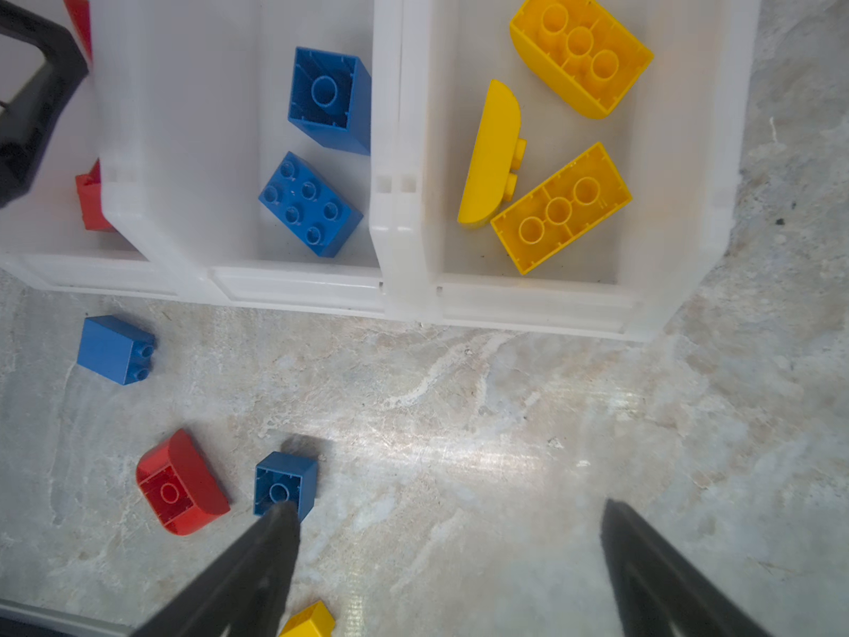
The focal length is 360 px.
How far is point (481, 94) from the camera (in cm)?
20.1
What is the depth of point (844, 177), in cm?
18.7
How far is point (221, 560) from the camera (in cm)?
7.3
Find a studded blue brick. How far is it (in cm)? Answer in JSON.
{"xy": [114, 352], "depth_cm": 23.6}
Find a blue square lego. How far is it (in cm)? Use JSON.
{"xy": [302, 200], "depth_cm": 20.2}
